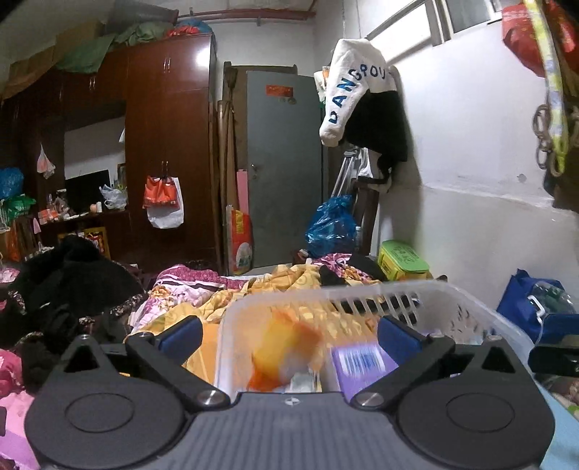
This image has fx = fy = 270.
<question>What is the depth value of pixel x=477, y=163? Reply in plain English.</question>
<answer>Close to 0.79 m.</answer>
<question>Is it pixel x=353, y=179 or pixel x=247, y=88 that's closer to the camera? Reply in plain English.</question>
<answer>Pixel x=353, y=179.</answer>
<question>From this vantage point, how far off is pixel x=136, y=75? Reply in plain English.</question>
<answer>Roughly 1.71 m from the viewpoint.</answer>
